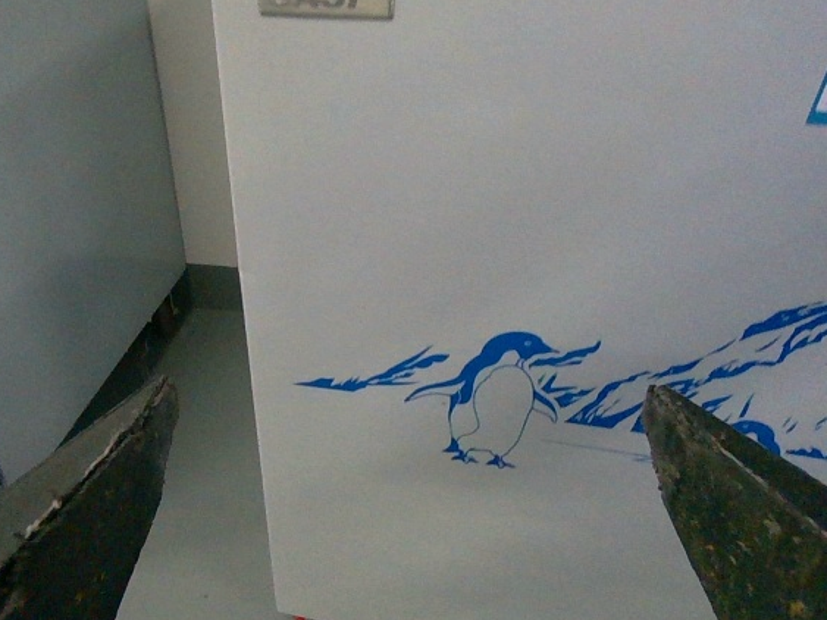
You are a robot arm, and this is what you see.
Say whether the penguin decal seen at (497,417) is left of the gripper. no
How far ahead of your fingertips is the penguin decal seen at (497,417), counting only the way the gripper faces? about 0.237 m
